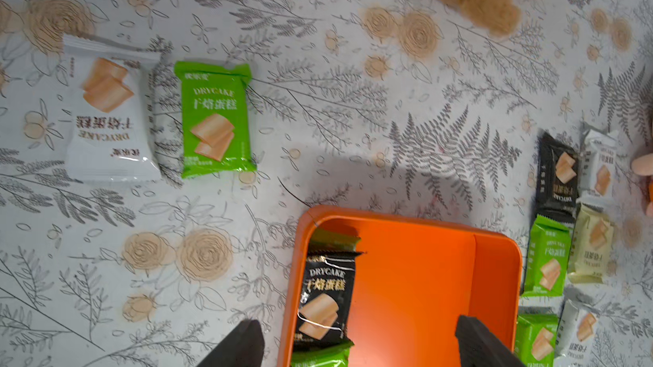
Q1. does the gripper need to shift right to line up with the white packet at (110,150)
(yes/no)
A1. no

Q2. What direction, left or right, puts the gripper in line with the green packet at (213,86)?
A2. left

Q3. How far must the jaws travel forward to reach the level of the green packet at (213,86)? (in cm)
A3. approx. 14.9 cm

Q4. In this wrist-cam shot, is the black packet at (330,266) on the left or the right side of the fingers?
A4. left

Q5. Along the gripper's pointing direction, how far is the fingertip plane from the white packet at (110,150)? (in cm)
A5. approx. 11.1 cm

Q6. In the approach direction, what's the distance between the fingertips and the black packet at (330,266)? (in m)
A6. approx. 0.093 m

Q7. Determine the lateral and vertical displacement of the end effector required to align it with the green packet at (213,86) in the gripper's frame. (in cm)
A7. left 10.7 cm and up 5.4 cm

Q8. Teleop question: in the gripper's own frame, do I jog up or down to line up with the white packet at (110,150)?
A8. up

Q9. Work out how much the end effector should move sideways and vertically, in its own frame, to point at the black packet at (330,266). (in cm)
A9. left 1.8 cm and down 6.2 cm

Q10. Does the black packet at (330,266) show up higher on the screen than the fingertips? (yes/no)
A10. yes

